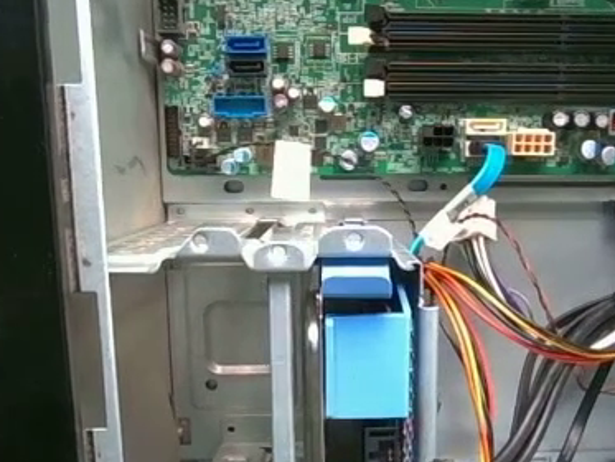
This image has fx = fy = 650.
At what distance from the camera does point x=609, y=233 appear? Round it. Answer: Point x=609, y=233 appears at a camera distance of 31 cm.
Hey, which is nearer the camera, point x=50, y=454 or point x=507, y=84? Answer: Of point x=50, y=454 and point x=507, y=84, the one in front from the camera's view is point x=50, y=454.
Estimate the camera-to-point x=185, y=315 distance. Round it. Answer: Measured from the camera, point x=185, y=315 is 32 cm away.
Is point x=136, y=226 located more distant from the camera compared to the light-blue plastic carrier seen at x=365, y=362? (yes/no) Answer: yes
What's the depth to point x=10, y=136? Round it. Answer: The depth of point x=10, y=136 is 14 cm.
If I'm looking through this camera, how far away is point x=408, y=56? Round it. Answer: In camera coordinates, point x=408, y=56 has a depth of 29 cm.
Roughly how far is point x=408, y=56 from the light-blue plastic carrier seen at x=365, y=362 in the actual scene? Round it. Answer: The 3D distance between point x=408, y=56 and the light-blue plastic carrier seen at x=365, y=362 comes to 17 cm.
